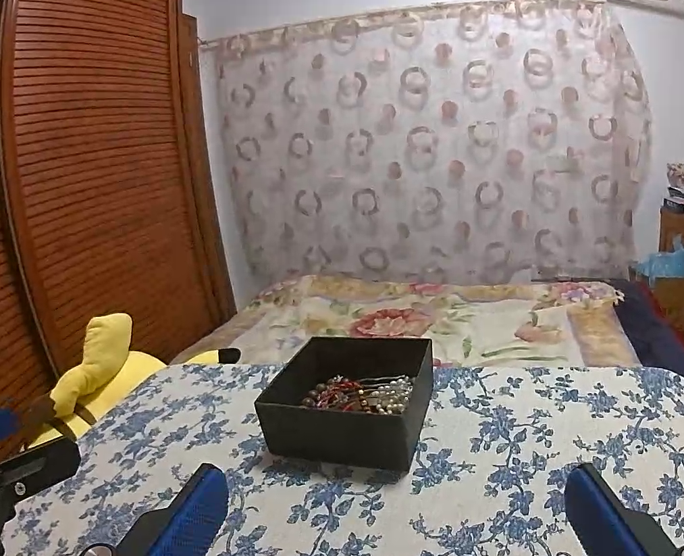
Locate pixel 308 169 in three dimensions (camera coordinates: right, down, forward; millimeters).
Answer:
(-194, -604, 2253)

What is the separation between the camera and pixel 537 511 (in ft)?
0.751

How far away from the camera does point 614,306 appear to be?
113.1cm

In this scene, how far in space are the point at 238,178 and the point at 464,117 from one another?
4.268 feet

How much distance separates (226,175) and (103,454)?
2213 mm

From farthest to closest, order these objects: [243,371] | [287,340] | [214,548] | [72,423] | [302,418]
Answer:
[287,340] → [72,423] → [243,371] → [302,418] → [214,548]

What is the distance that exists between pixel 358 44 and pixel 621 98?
4.517ft

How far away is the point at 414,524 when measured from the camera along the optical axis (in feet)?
0.803

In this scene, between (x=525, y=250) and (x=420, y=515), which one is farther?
(x=525, y=250)

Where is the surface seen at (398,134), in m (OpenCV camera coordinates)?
(0.270, -0.758, 2.075)

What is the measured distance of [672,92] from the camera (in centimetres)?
153.2

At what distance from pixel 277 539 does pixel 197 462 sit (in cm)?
13.2

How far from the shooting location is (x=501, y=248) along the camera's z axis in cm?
208.2

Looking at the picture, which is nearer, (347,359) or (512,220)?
(347,359)

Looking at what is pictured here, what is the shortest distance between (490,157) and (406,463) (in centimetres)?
197.0

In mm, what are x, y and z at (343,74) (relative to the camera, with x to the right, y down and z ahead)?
(-23, -1099, 2055)

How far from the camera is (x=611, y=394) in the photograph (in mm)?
335

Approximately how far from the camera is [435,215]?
2.140 metres

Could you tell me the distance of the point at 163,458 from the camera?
358mm

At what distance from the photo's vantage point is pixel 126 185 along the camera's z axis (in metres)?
1.102

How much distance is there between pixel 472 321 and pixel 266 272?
5.105 feet

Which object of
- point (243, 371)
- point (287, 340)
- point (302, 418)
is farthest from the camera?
point (287, 340)

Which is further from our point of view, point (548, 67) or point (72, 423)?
point (548, 67)
